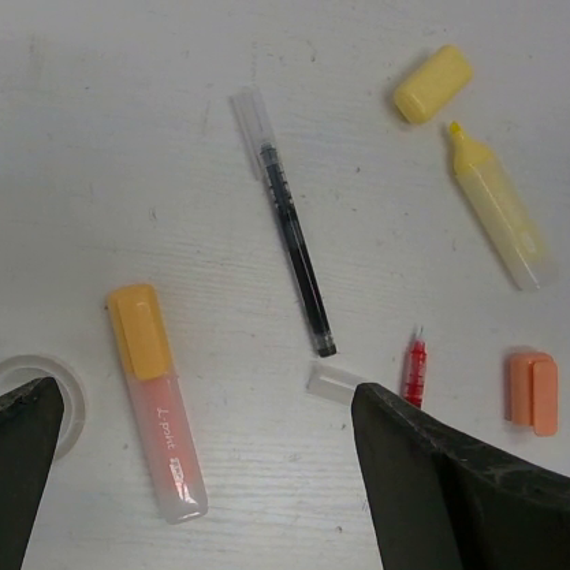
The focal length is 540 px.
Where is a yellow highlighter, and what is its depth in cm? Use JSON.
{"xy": [484, 181], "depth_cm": 28.9}
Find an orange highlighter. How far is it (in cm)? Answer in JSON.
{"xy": [134, 310], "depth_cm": 25.2}
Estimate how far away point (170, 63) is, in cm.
27.0
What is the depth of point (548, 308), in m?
0.31
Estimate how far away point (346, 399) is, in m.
0.29
